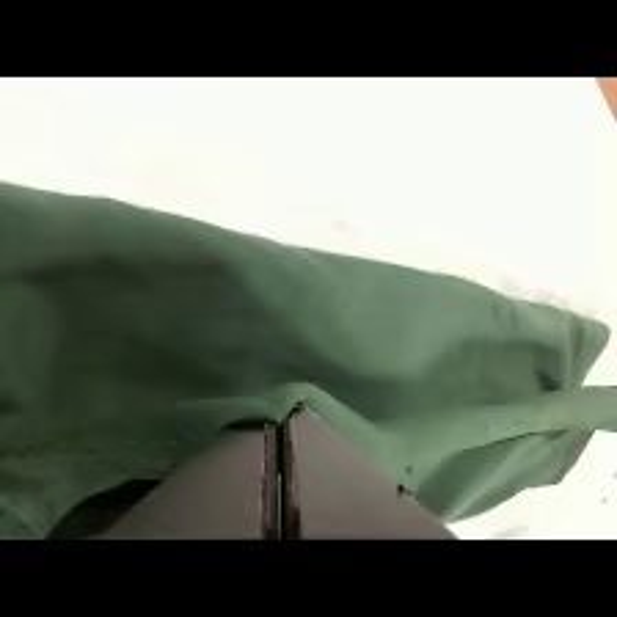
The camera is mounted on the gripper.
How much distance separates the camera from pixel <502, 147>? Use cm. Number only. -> 38
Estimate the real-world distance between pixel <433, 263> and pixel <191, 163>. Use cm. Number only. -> 18
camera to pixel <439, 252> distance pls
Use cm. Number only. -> 36
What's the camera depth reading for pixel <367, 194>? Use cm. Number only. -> 30
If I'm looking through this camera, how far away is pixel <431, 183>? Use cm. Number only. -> 34
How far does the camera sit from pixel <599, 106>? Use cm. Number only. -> 48
